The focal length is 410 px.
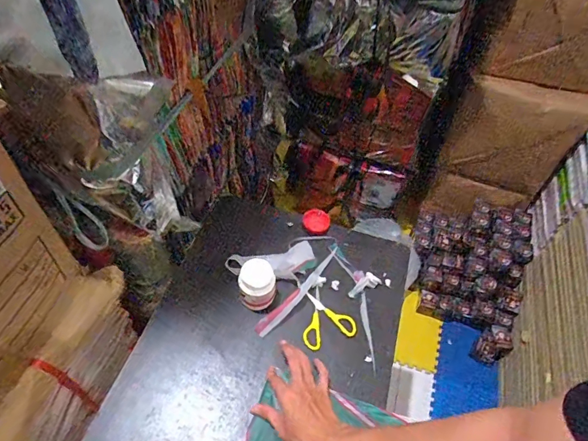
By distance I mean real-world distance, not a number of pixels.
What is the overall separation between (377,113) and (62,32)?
910 millimetres

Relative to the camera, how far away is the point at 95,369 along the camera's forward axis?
81.9 cm

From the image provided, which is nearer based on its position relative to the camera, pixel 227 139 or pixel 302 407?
pixel 302 407

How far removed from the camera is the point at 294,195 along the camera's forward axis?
1561mm

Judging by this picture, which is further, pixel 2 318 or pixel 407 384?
pixel 407 384

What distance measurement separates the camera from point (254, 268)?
2.140 feet

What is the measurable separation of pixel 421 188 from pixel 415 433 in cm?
118.0

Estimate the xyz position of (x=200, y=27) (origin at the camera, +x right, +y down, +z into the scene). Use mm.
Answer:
(-172, -357, 773)

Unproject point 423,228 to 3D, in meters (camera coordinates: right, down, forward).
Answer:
(0.506, 0.030, 1.586)

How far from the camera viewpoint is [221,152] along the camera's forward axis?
102.0 cm

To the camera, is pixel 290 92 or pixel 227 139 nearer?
pixel 227 139

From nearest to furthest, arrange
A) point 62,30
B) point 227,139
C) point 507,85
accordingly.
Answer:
point 62,30
point 227,139
point 507,85

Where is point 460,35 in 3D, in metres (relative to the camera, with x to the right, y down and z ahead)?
(0.403, -0.446, 0.977)

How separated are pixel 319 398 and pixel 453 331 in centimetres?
100.8

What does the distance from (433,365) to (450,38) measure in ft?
3.332

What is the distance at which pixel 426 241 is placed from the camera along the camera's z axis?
1.512 meters

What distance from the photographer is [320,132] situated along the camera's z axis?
1359 millimetres

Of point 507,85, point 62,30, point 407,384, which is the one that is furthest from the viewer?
point 407,384

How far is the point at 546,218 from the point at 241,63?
3.358 ft

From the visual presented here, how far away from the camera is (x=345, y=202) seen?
1517 mm

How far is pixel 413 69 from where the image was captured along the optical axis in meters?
1.043

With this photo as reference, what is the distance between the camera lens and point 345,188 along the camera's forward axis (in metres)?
1.479

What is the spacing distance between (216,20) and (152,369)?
64.3 cm
